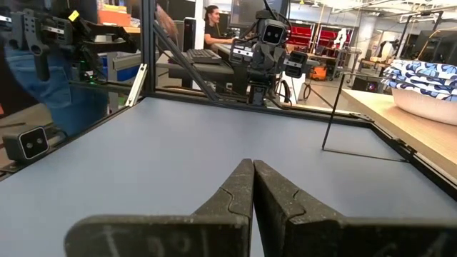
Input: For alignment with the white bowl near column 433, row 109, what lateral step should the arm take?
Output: right 0.283 m
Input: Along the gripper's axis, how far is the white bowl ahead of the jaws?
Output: 0.223 m
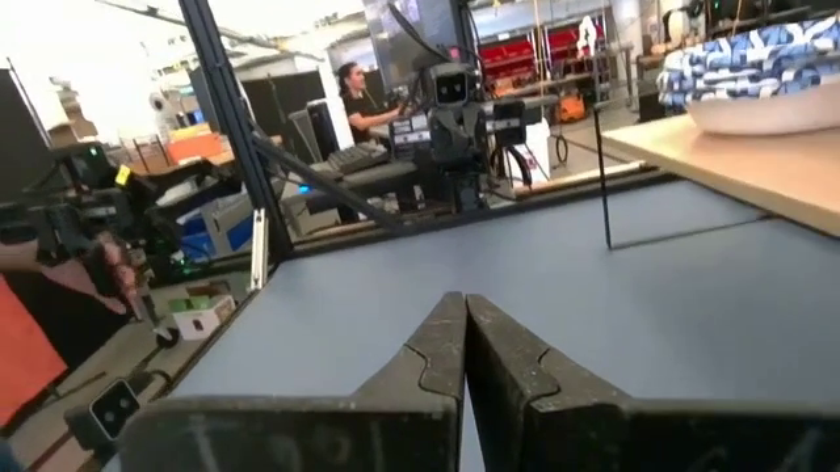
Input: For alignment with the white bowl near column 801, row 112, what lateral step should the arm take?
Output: right 0.271 m
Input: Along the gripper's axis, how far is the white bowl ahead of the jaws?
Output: 0.230 m
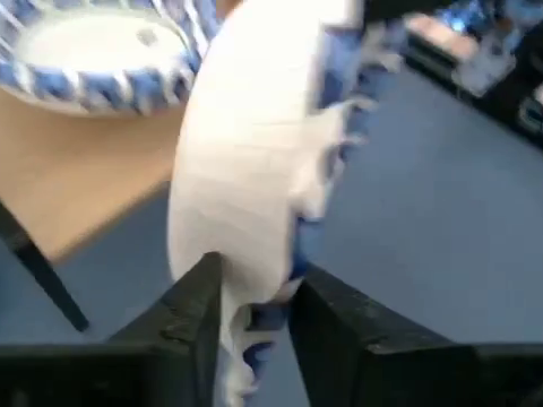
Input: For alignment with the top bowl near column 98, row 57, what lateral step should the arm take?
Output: left 0.105 m
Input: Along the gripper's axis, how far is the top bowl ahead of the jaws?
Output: 0.211 m
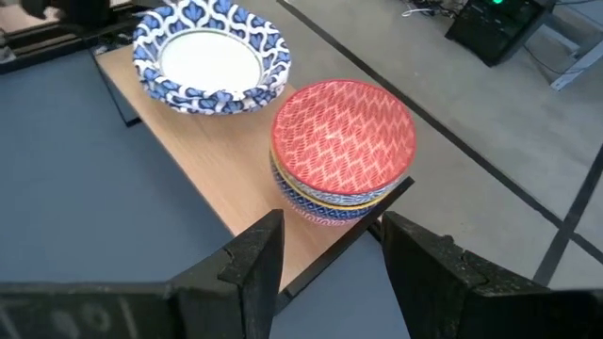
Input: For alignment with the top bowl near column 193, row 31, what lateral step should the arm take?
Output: left 0.166 m
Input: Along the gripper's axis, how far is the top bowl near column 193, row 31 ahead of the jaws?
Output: 0.366 m
